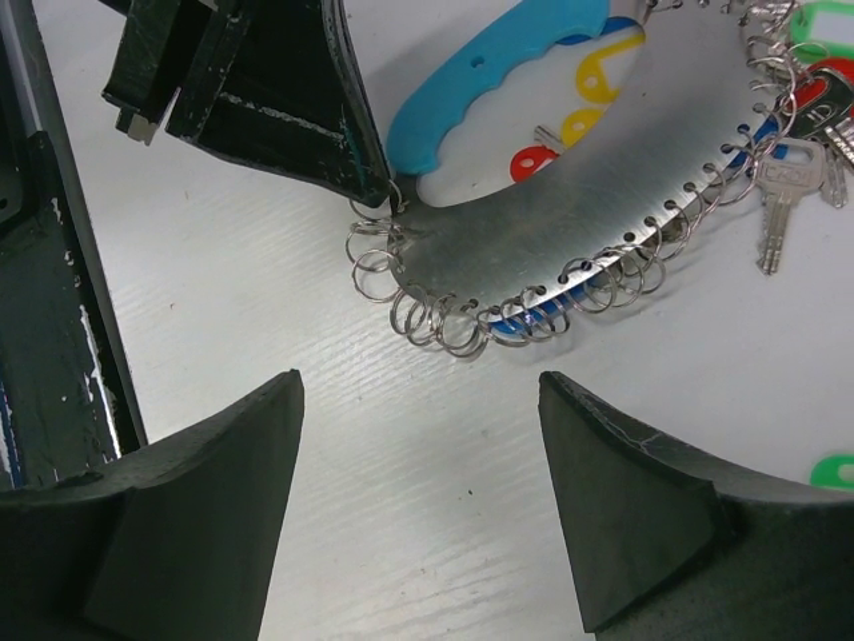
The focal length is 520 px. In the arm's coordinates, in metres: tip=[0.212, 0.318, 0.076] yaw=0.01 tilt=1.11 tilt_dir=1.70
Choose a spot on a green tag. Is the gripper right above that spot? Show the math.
Green tag: pixel (834, 470)
Where the gripper would land: (460, 395)
Error right in the image: about 0.130 m
Error up in the image: about -0.028 m
Image right, in the arm's axes = (cos(yaw), sin(yaw)) = (cos(0.01), sin(0.01)) = (1.000, 0.010)
Image up, in the arm's axes = (-sin(yaw), cos(yaw)) = (-0.010, 1.000)
Move = error right * image right + error up * image up = 0.130 * (1.000, 0.010) + (-0.028) * (-0.010, 1.000) = (0.130, -0.027) m
Target = tip + move = (0.212, 0.318) + (0.130, -0.027) = (0.342, 0.291) m
Distance to move = sqrt(0.130^2 + (-0.027)^2) = 0.133 m
Lined up (within 0.02 m)? 0.133 >= 0.02, so no
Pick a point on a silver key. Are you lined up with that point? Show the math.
Silver key: pixel (778, 194)
Where the gripper would land: (460, 395)
Error right in the image: about 0.125 m
Error up in the image: about 0.073 m
Image right, in the arm's axes = (cos(yaw), sin(yaw)) = (cos(0.01), sin(0.01)) = (1.000, 0.010)
Image up, in the arm's axes = (-sin(yaw), cos(yaw)) = (-0.010, 1.000)
Move = error right * image right + error up * image up = 0.125 * (1.000, 0.010) + 0.073 * (-0.010, 1.000) = (0.124, 0.074) m
Target = tip + move = (0.212, 0.318) + (0.124, 0.074) = (0.336, 0.392) m
Distance to move = sqrt(0.124^2 + 0.074^2) = 0.144 m
Lined up (within 0.02 m)? 0.144 >= 0.02, so no
